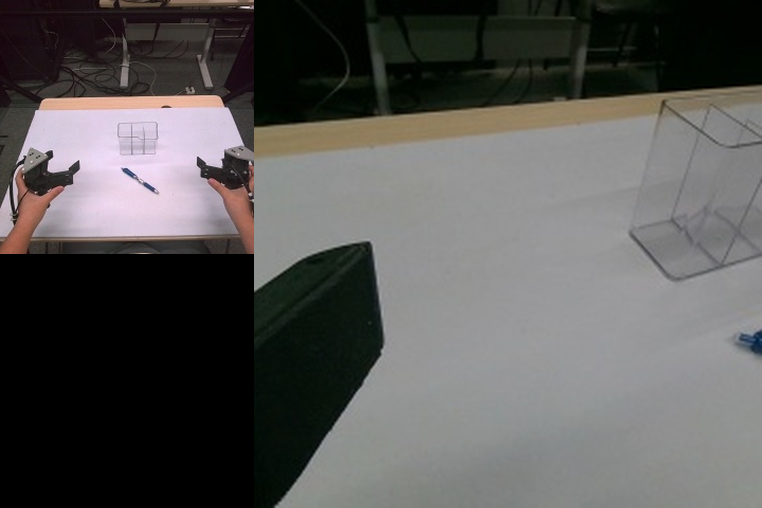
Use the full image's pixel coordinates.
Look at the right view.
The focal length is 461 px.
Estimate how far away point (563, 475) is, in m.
0.204
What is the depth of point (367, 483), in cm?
19.1
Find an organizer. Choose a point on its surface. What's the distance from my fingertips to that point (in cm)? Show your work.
Where the fingertips would meet: pixel (612, 262), depth ≈ 11.2 cm
Organizer: pixel (731, 191), depth ≈ 26.7 cm
Ahead = object depth - fingertip depth = 26.7 - 11.2 = 15.5 cm
Right of the fingertips ≈ 8.3 cm
Down from the fingertips ≈ -3.9 cm
Total distance = sqrt(ahead^2 + right^2 + down^2) = sqrt(15.5^2 + 8.3^2 + (-3.9)^2) = 18.0 cm
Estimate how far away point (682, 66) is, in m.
1.482
